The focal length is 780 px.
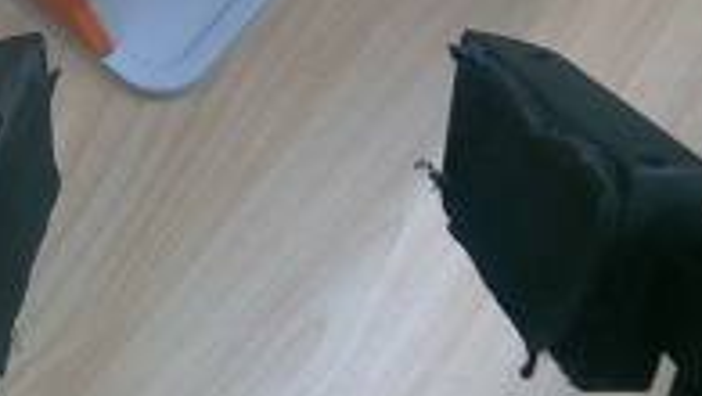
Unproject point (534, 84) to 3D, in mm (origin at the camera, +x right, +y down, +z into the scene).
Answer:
(21, -14, 98)

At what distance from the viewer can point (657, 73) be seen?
1.153 feet

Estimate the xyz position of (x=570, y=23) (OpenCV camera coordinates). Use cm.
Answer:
(9.0, -7.4, 34.5)

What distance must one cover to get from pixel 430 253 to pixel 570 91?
209mm

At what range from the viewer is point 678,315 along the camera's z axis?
0.283 feet

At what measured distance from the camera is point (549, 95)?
0.095m

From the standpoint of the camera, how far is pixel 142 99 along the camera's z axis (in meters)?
0.281

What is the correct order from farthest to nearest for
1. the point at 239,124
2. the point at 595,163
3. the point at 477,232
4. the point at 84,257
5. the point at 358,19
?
the point at 358,19 → the point at 239,124 → the point at 84,257 → the point at 477,232 → the point at 595,163

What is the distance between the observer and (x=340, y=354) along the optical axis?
284mm

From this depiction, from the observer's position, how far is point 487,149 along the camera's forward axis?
105 millimetres

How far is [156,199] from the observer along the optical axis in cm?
27.6

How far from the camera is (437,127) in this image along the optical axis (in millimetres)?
315

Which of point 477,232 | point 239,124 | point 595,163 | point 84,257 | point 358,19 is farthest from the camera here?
point 358,19

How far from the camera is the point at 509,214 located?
10.1 centimetres

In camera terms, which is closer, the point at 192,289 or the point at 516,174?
the point at 516,174

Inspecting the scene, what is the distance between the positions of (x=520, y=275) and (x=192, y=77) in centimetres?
20.5

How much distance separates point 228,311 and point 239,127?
0.067m

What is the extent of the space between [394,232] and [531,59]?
0.650 feet

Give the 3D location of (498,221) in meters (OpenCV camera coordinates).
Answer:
(0.018, 0.003, 0.103)

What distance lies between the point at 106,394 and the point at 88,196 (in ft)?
0.221

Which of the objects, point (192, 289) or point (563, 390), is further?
point (563, 390)

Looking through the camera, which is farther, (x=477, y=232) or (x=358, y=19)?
(x=358, y=19)

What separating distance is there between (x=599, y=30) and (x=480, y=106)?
0.264m
